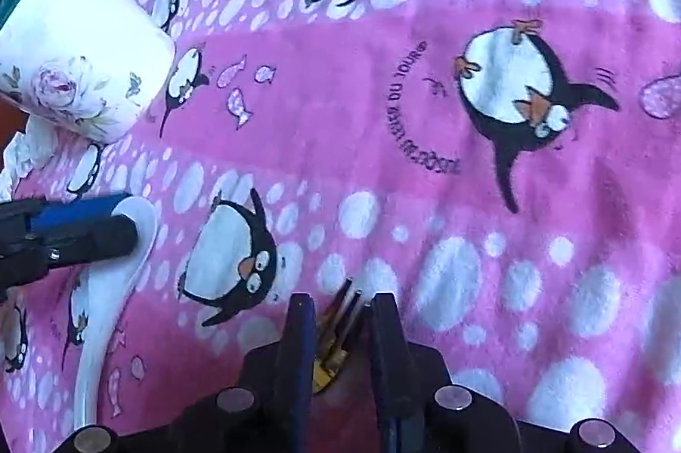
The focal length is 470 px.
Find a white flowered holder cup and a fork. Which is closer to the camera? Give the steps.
White flowered holder cup: pixel (78, 56), depth ≈ 23.5 cm
Fork: pixel (342, 315), depth ≈ 12.8 cm
Comparison: 12.8 < 23.5
Closer to the camera: fork
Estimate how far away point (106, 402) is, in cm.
17.6
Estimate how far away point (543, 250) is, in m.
0.103
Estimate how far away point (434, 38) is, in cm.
15.5
